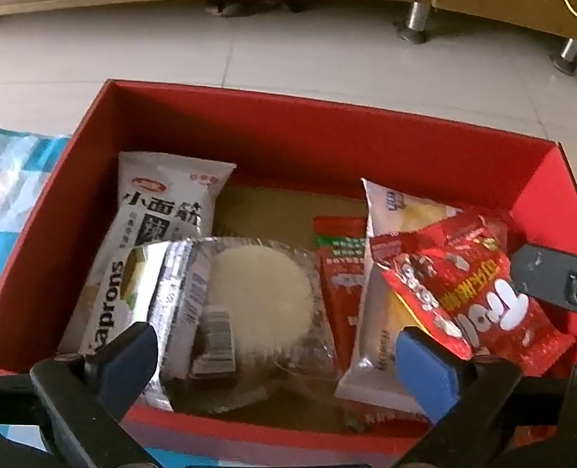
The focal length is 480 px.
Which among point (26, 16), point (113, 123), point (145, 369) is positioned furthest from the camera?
point (26, 16)

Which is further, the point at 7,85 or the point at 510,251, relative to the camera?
the point at 7,85

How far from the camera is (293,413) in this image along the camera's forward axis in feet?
0.680

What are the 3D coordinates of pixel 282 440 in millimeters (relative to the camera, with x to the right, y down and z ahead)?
(-2, 71, 155)

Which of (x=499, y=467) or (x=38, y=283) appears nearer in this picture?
(x=499, y=467)

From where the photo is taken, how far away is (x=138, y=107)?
0.274m

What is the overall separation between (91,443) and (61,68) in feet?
2.969

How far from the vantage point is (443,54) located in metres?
0.896

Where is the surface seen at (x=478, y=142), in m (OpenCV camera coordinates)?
(0.115, -0.055, 0.271)

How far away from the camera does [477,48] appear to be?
0.923 meters

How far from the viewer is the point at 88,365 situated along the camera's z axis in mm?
101

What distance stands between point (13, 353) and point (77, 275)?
0.235 feet

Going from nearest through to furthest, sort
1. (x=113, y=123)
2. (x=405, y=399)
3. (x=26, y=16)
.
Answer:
(x=405, y=399)
(x=113, y=123)
(x=26, y=16)

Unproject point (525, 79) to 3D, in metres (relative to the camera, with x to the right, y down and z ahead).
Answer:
(0.497, -0.320, 0.882)

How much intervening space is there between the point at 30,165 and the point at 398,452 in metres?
0.305

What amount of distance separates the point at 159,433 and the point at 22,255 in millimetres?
99

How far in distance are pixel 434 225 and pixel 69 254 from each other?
0.193m

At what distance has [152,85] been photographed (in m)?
0.265

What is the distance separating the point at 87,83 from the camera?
778mm

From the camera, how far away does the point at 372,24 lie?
3.059 feet

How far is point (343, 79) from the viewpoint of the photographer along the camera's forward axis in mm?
818

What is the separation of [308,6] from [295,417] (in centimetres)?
93.5

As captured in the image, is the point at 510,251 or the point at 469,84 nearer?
the point at 510,251
